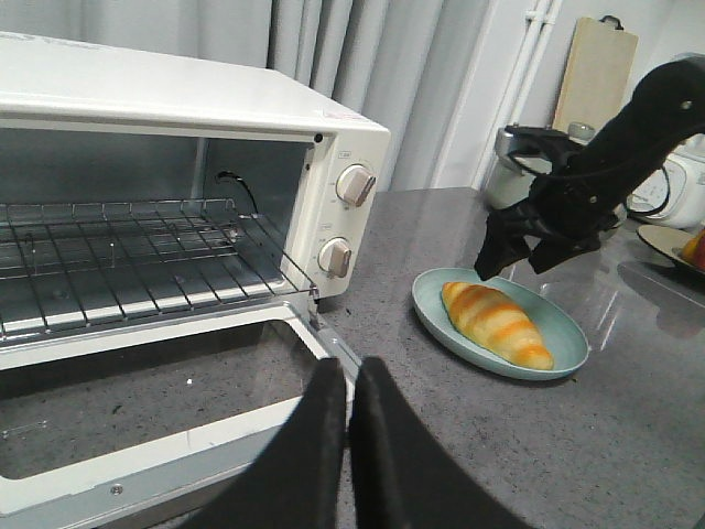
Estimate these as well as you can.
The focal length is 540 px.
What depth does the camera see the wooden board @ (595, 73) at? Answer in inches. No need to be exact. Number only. 46
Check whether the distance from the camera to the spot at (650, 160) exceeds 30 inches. no
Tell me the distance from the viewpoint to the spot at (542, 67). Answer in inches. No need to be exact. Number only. 42
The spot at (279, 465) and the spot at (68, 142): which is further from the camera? spot at (68, 142)
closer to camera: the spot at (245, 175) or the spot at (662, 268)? spot at (245, 175)
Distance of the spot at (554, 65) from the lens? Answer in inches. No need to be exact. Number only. 43
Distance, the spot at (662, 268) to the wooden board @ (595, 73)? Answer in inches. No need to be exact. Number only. 18
